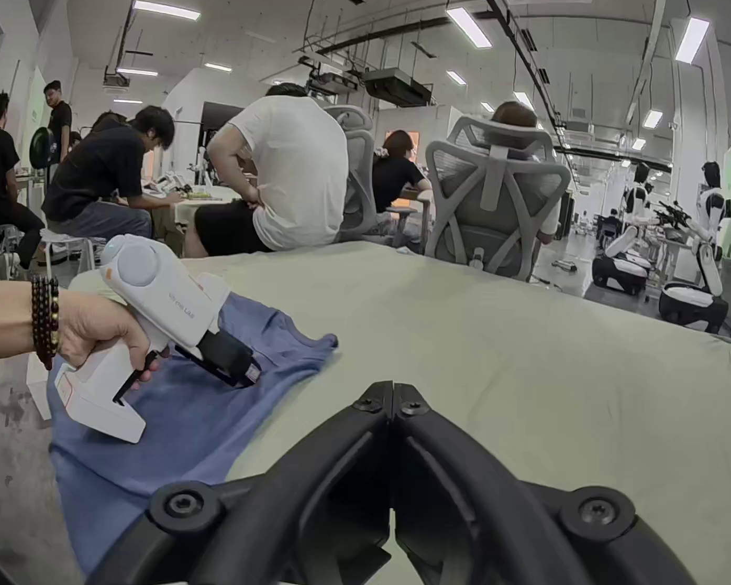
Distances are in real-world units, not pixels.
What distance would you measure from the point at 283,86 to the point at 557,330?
4.609 feet

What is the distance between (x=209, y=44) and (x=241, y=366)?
7930 millimetres

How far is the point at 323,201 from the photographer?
3.728ft

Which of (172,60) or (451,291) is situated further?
(172,60)

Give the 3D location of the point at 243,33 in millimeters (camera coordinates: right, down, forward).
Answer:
(-3036, -5685, 4697)

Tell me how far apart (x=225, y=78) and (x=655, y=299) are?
8650 mm

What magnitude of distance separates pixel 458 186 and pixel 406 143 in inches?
39.50

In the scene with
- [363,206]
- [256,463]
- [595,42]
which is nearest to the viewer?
[256,463]

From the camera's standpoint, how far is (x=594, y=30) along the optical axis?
296.2cm

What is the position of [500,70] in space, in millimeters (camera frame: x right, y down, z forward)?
(3074, -5139, 5134)

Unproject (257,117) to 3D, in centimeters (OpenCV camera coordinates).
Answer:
(-40.9, -61.2, 91.2)

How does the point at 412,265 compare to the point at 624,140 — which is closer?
the point at 412,265

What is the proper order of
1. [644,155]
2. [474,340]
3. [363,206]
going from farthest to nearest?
1. [644,155]
2. [363,206]
3. [474,340]

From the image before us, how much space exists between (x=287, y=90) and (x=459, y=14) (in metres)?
3.621

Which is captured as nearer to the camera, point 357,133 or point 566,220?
point 357,133

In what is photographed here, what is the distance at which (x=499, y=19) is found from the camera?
270.5cm

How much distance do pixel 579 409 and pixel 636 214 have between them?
3.429 metres

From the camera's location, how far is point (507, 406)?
13.69 inches

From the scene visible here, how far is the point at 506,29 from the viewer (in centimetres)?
288.5

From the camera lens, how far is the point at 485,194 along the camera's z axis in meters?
0.860

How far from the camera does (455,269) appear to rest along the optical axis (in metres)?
1.031

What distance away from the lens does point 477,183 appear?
0.894 metres

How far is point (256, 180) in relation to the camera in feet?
3.536
